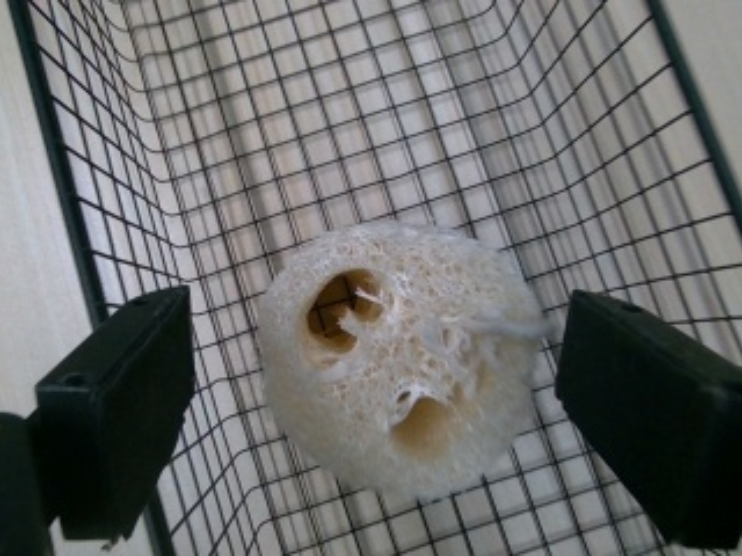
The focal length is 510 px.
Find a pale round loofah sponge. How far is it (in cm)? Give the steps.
Position in the image: (404, 327)
Endpoints: (257, 333), (527, 380)
Size in pixels = sqrt((527 - 257)^2 + (380 - 333)^2) = 274 px
True size: about 5.8 cm
Depth = focal length * true size / size in pixels = 510 * 5.8 / 274 = 10.8 cm
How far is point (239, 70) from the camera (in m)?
0.199
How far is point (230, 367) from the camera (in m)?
0.189
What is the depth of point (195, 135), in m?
0.197
